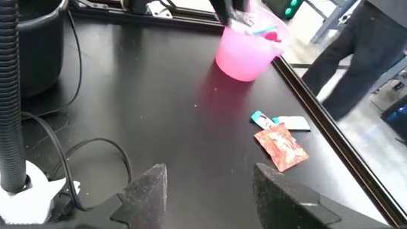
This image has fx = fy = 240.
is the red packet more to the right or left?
right
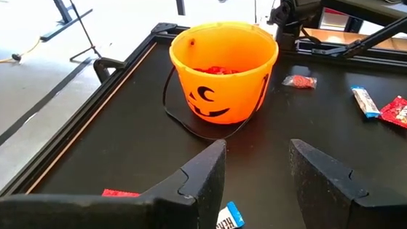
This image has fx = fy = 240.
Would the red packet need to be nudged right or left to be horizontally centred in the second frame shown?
left
